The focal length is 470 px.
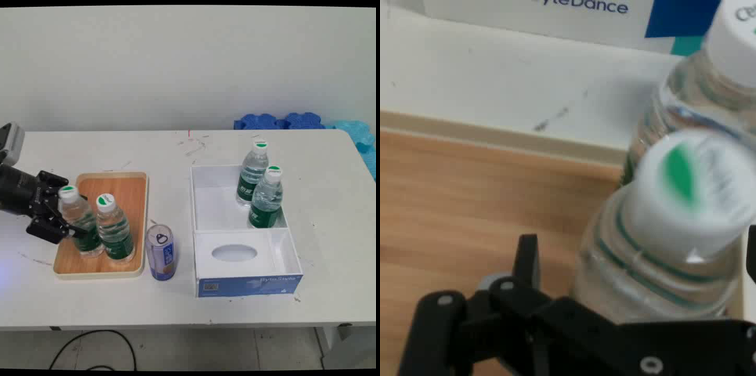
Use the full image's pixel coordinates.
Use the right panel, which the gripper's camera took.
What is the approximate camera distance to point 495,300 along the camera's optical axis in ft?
0.425

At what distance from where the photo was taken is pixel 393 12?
410mm

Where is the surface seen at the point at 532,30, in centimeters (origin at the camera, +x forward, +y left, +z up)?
(39.7, 3.0, 13.2)

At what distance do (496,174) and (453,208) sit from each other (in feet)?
0.126

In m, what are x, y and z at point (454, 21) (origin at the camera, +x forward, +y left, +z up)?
(0.409, 0.097, 0.144)

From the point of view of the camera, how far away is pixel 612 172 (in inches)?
13.35

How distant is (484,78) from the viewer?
380 mm

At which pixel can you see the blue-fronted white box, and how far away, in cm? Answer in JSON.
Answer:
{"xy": [547, 15], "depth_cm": 38.1}

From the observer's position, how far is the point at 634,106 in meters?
0.378

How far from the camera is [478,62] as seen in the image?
38.7 centimetres

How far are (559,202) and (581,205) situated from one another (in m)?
0.015

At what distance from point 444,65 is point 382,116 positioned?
0.226ft

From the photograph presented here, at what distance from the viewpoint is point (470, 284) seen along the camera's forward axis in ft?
0.944

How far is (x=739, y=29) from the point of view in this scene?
173 millimetres

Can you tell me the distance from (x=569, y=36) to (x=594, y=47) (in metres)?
0.023

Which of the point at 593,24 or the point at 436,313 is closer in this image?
the point at 436,313

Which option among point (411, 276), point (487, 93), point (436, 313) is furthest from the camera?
point (487, 93)

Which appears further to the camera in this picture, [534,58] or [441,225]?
[534,58]
